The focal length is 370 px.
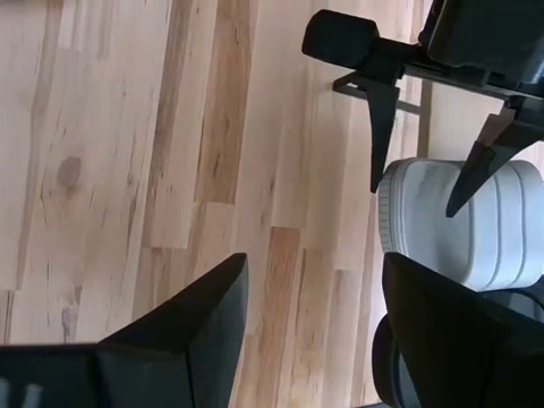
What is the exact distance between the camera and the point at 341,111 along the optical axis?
441 mm

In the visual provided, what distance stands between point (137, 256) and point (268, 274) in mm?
136

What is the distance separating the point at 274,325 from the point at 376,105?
0.265m

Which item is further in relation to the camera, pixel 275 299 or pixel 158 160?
pixel 275 299

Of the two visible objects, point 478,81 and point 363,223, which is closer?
point 478,81

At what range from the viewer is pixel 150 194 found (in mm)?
349

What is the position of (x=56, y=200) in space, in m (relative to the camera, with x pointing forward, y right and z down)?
(0.316, -0.183, -0.003)

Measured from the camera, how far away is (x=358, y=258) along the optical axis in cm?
45.2

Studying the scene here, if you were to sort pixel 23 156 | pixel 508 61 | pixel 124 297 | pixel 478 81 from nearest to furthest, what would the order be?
pixel 508 61 < pixel 478 81 < pixel 23 156 < pixel 124 297

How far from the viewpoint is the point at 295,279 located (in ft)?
1.360

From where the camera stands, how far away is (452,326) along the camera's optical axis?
68 mm

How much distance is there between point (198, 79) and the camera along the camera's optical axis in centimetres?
36.8

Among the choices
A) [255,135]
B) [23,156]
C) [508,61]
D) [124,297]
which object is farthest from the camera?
[255,135]

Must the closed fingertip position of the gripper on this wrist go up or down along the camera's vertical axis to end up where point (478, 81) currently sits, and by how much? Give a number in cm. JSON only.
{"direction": "up", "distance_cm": 9.5}

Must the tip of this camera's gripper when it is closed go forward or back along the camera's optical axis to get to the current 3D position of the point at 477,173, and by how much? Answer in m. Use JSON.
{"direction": "forward", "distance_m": 0.131}

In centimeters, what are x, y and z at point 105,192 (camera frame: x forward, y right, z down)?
(33.3, -14.8, -1.1)

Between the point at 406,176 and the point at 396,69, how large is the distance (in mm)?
71

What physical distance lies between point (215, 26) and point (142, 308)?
0.946 feet

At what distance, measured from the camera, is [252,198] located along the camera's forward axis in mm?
392

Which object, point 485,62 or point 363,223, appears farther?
point 363,223

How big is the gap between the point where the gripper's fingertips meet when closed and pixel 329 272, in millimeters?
336

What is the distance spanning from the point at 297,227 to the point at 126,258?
0.593ft

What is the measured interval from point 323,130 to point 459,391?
384 millimetres

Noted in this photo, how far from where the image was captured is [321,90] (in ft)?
1.405

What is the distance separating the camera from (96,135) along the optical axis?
33.0cm

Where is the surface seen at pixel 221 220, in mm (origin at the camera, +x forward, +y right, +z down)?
(378, -51, 17)

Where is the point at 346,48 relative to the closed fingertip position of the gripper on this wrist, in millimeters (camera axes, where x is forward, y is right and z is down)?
(127, 33, -120)
